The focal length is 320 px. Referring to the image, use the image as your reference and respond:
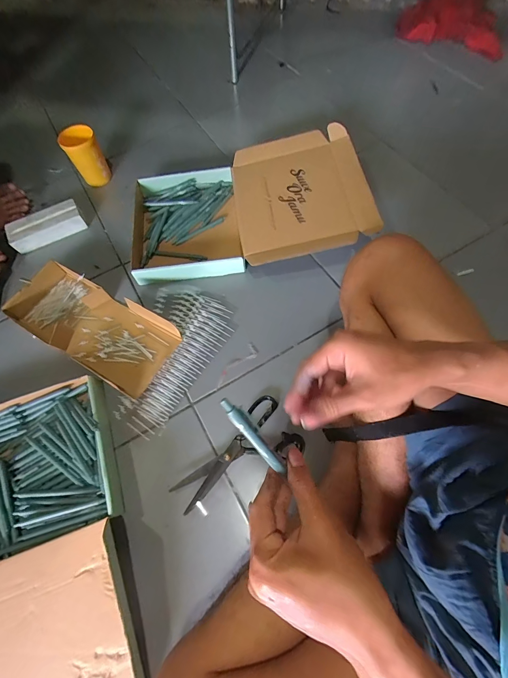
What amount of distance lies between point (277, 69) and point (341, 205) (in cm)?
78.1

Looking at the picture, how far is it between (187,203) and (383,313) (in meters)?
0.589

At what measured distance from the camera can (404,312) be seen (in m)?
0.431

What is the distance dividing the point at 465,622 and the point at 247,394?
0.420 metres

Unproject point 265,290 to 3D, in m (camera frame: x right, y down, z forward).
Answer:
(0.027, -0.116, 0.756)

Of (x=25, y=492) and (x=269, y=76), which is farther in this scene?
(x=269, y=76)

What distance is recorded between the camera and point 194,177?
82.6cm

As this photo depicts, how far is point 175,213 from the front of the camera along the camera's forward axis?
801mm

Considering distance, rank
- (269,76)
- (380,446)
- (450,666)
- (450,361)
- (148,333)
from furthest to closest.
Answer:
(269,76) > (148,333) > (380,446) > (450,666) > (450,361)

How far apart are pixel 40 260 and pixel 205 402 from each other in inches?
22.92

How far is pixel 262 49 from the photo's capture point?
3.512 feet

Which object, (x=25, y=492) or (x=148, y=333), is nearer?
(x=25, y=492)

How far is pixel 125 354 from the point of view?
66.3 centimetres

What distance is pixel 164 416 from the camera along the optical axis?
61.0 centimetres

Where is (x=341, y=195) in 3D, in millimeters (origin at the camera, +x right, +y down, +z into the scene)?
(191, -311, 687)

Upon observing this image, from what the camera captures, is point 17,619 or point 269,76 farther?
point 269,76

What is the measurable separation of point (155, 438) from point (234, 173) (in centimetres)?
67.3

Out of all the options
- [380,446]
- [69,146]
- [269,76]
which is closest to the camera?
[380,446]

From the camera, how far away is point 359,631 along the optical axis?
0.198 meters

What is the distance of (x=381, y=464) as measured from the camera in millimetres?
451

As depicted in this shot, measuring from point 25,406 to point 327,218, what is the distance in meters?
0.714

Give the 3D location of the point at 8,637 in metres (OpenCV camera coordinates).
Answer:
(-0.351, 0.426, 0.451)

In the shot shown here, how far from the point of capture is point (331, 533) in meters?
0.228
